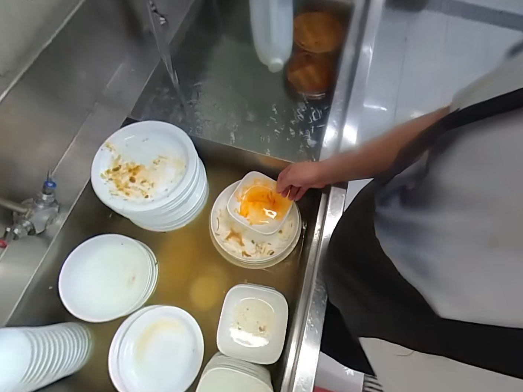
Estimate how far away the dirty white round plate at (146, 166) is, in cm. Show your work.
Edges: (91, 165), (197, 165)
True size ≈ 24.7 cm
Size in pixels = 197 - 91 = 106 px
Focal length ≈ 260 px
Depth = focal length × true size / size in pixels = 260 × 24.7 / 106 = 60.6 cm
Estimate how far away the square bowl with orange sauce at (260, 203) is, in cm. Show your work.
Edges: (233, 190), (283, 223)
True size ≈ 15.8 cm
Size in pixels = √((283 - 233)² + (223 - 190)²) = 60 px
Depth = focal length × true size / size in pixels = 260 × 15.8 / 60 = 68.5 cm
